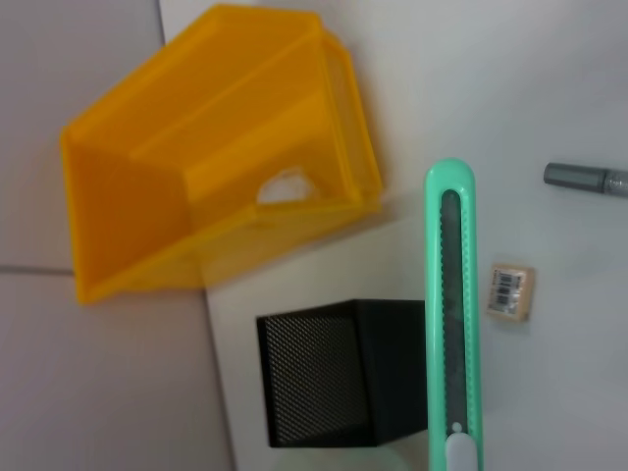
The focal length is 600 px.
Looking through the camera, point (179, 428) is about 46.4 cm away.
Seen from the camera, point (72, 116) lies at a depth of 48.8 cm.
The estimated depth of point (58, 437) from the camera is 39.3 cm.
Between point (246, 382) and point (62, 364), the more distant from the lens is point (246, 382).
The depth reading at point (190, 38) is 38.7 cm.
